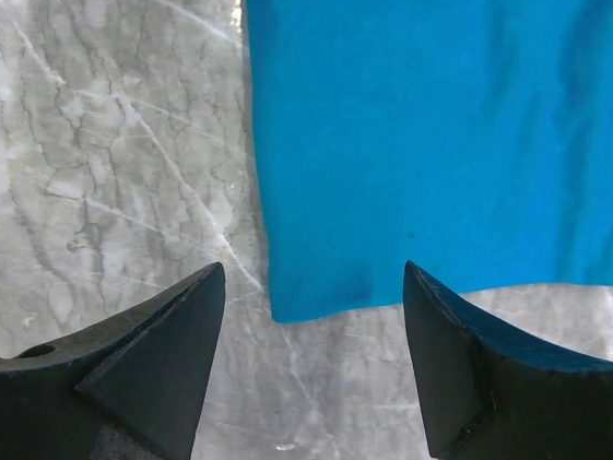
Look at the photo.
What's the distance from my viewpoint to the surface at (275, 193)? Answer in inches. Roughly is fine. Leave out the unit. 7
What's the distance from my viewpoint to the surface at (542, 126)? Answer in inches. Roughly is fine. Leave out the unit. 8
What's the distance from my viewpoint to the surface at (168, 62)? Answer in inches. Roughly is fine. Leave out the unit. 6
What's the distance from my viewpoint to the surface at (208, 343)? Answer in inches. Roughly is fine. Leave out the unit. 5
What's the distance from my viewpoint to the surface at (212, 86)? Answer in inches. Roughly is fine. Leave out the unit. 6
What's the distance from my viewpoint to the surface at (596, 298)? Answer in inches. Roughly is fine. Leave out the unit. 9
